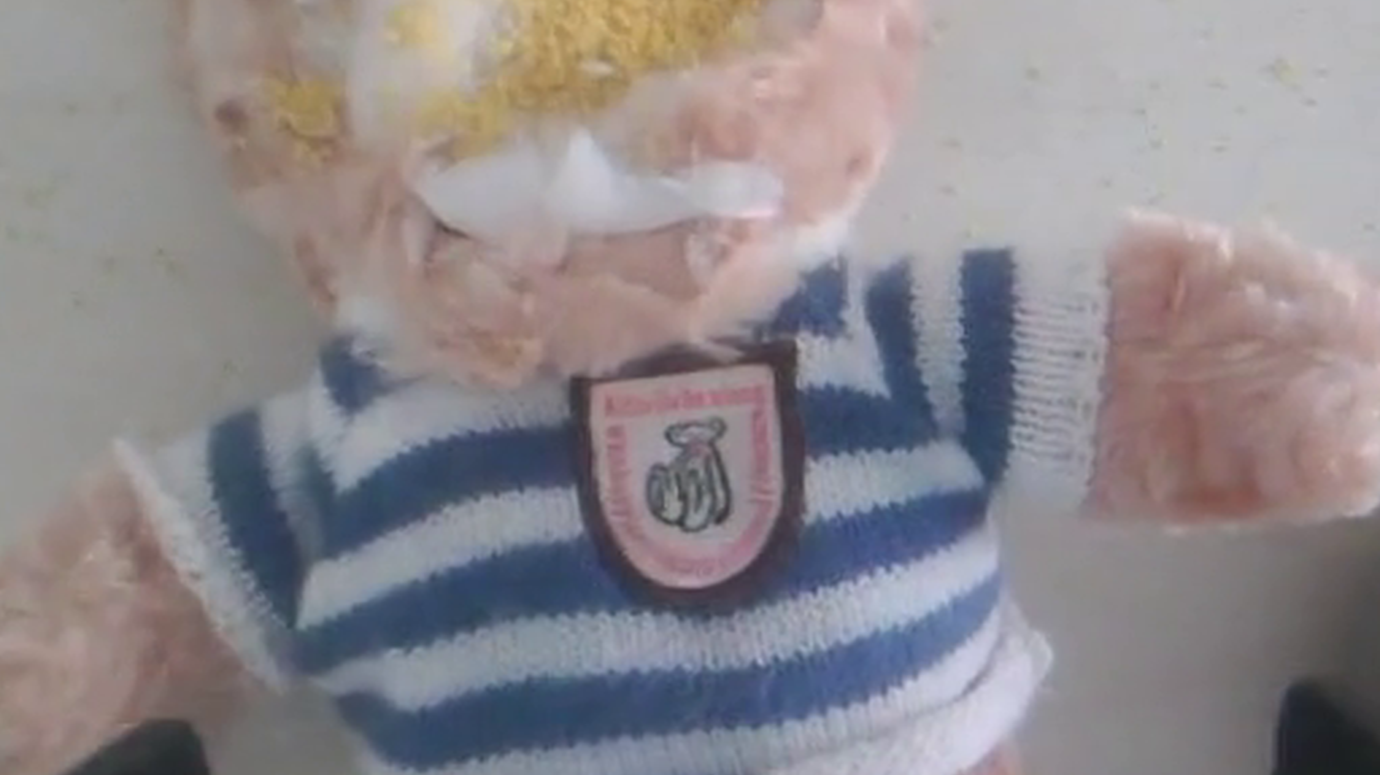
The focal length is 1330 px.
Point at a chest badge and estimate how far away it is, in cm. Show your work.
Location: (687, 441)
Endpoints: (681, 361), (704, 603)
Size in the image = sqrt((704 - 681)**2 + (603 - 361)**2) = 243 px
True size ~ 3.5 cm
Distance = focal length * true size / size in the image = 1330 * 3.5 / 243 = 19.2 cm
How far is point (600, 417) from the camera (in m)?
0.19
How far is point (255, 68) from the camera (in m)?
0.21
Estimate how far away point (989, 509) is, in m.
0.21
